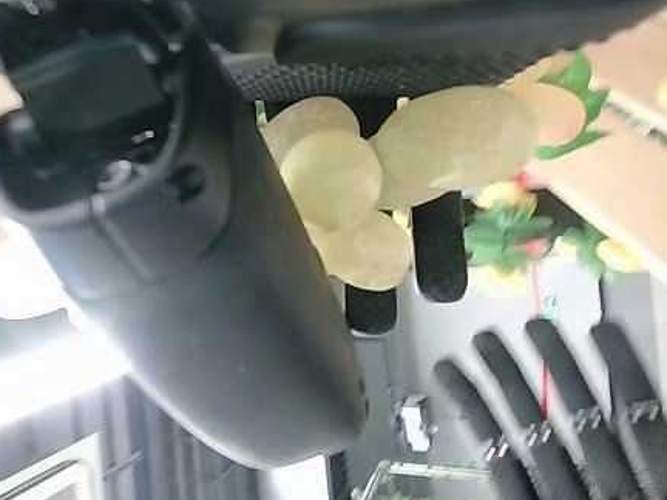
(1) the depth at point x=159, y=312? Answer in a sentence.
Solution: It's 57 mm away.
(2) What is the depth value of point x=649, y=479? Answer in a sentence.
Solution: Point x=649, y=479 sits about 201 mm away.
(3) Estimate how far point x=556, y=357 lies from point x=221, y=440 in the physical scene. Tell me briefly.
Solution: Roughly 211 mm in a straight line.
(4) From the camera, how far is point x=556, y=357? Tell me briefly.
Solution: Close to 241 mm.
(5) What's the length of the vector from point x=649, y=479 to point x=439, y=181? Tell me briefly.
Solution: 184 mm or so.
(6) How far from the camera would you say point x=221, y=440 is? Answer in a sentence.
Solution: I'd say 76 mm.
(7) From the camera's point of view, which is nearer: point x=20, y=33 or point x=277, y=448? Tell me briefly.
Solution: Going with point x=20, y=33.
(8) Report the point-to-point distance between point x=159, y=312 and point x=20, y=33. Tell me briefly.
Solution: Best guess: 34 mm.
